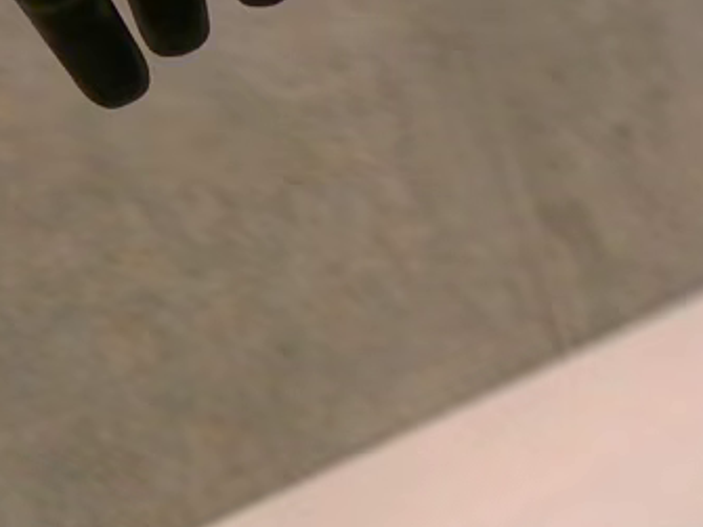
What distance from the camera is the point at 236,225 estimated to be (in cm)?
60.2

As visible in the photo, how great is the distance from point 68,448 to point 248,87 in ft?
0.94

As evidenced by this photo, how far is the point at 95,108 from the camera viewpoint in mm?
575

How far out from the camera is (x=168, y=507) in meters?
0.62

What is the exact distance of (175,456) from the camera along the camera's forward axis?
2.025 ft

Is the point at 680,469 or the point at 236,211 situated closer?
the point at 680,469

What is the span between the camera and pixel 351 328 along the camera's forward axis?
24.72 inches

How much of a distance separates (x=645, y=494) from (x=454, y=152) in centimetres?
28.9

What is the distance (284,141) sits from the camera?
0.60m

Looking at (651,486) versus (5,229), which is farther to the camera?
(5,229)

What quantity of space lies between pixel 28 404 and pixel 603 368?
0.42 metres

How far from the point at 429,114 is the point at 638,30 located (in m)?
0.18

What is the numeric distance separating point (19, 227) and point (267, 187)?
16.9cm

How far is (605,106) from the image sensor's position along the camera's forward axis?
2.092 ft

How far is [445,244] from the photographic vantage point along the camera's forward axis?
631 mm

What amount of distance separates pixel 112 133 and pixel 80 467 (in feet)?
0.79

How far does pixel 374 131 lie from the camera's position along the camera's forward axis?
0.61m

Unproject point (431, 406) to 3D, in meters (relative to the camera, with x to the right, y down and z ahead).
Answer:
(0.064, 0.113, 0.647)

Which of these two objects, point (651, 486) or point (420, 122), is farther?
point (420, 122)

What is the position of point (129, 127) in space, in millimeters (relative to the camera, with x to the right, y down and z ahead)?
(-151, -93, 579)

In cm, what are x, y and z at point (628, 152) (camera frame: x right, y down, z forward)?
(22.2, -8.9, 64.8)
